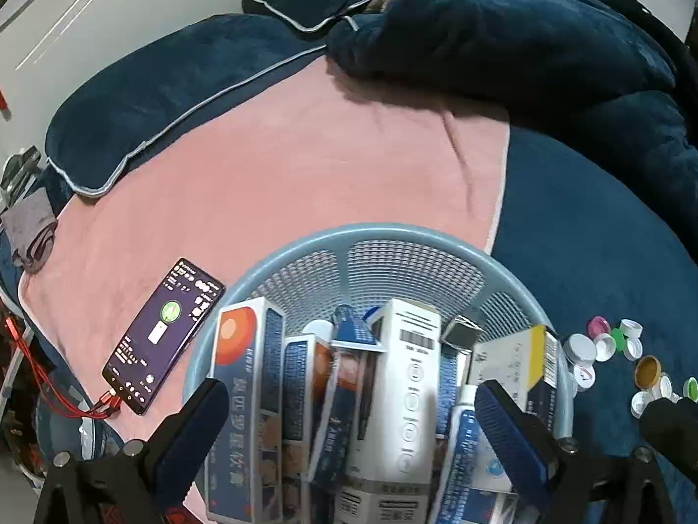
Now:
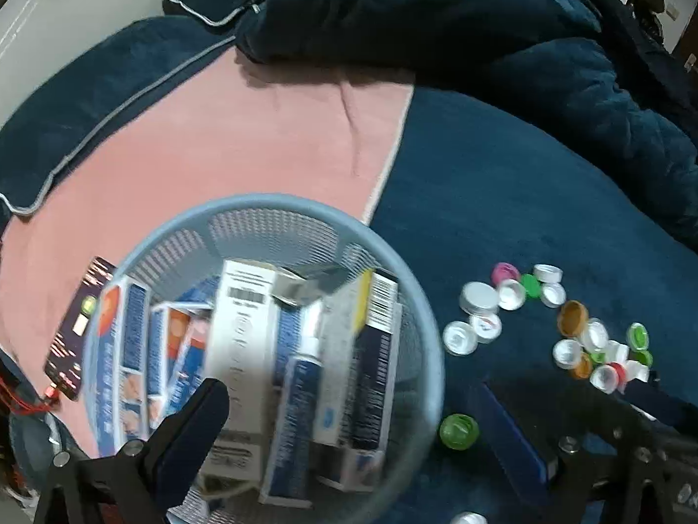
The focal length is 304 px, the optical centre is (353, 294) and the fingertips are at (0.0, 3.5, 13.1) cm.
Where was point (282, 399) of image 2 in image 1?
[448, 448]
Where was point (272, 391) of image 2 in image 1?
[435, 439]
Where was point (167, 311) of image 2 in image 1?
[312, 345]
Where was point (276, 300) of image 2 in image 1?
[443, 346]
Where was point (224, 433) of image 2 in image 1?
[394, 484]
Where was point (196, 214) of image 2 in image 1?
[337, 237]
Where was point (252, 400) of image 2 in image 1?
[423, 451]
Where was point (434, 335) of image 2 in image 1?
[568, 387]
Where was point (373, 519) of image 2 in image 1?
out of view
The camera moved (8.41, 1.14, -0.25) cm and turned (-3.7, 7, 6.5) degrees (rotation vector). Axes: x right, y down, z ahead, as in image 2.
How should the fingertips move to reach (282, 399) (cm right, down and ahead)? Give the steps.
Match in image 1: (448, 448)
Lens distortion: too large to triangulate
Depth ≈ 16.3 cm
Right of the camera ≈ -4.1 cm
Down from the camera ≈ 6.0 cm
From the fingertips = (right, down, depth) - fingertips = (-4.1, 6.0, 16.3) - (0.0, 3.5, 13.1) = (-4.1, 2.5, 3.2) cm
If I closed now, would that point be between the fingertips? no
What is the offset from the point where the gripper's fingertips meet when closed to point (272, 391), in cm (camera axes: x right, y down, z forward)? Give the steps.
Match in image 1: (435, 439)
Lens distortion: too large to triangulate
Depth ≈ 16.5 cm
Right of the camera ≈ -4.7 cm
Down from the camera ≈ 5.6 cm
From the fingertips = (right, down, depth) - fingertips = (-4.7, 5.6, 16.5) - (0.0, 3.5, 13.1) = (-4.7, 2.1, 3.4) cm
If I closed now, would that point be between the fingertips? no
